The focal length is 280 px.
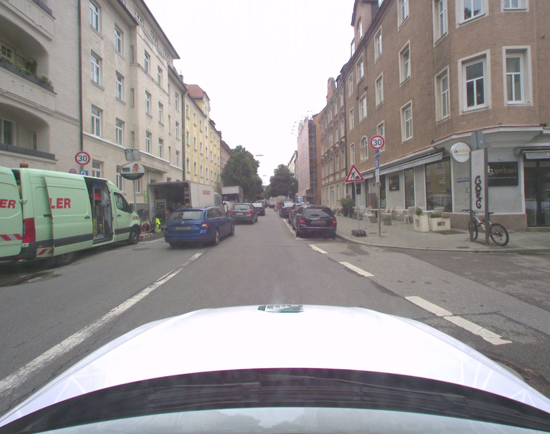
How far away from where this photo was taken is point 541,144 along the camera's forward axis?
1042cm

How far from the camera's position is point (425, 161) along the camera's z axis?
1344cm

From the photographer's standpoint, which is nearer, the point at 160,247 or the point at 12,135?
the point at 160,247

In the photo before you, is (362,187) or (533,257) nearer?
(533,257)

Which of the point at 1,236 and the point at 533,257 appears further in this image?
the point at 533,257

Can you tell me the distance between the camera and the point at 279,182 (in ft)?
245

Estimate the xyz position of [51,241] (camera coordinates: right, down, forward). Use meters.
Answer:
(-5.69, 0.60, 7.15)

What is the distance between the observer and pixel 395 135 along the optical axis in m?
17.2

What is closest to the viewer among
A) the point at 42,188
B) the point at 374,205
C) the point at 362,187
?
the point at 42,188

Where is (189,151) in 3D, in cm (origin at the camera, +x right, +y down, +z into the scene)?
(-1207, -925, 3886)

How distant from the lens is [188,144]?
3784cm

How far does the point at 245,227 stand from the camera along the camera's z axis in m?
16.8

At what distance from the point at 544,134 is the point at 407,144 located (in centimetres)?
615

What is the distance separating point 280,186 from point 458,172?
60581mm

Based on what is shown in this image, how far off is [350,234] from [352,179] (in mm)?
2388

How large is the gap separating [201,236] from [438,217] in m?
9.62

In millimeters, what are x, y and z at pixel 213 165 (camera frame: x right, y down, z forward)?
(-12166, -10201, 54205)

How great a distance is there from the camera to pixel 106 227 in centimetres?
993

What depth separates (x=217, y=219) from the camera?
10.6 metres

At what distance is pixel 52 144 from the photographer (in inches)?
573

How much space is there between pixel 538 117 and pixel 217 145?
180 ft

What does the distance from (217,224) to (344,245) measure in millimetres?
4619

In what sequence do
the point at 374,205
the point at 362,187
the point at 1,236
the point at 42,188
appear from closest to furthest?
the point at 1,236
the point at 42,188
the point at 374,205
the point at 362,187
